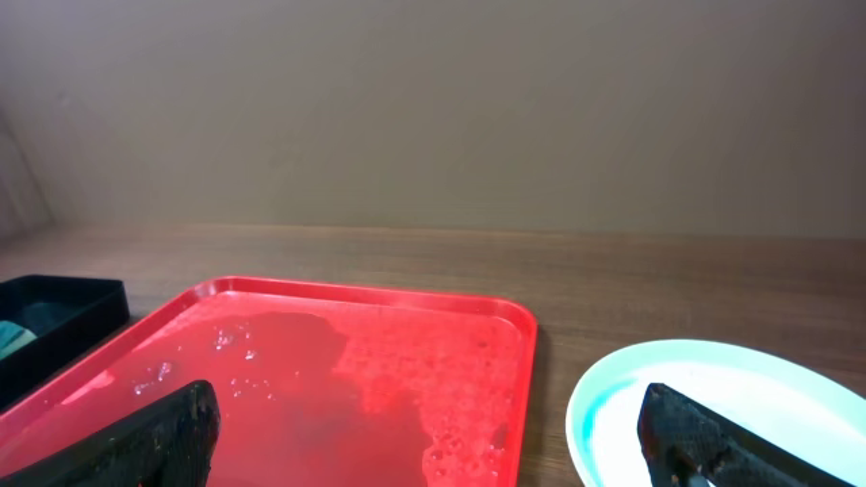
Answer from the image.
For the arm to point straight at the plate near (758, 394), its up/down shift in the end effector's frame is 15.9 cm down.
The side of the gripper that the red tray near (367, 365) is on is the left.
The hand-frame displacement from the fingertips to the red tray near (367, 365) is 5.6 cm left, 18.9 cm down and 23.4 cm forward.
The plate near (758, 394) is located 33.2 cm from the end effector's fingertips.
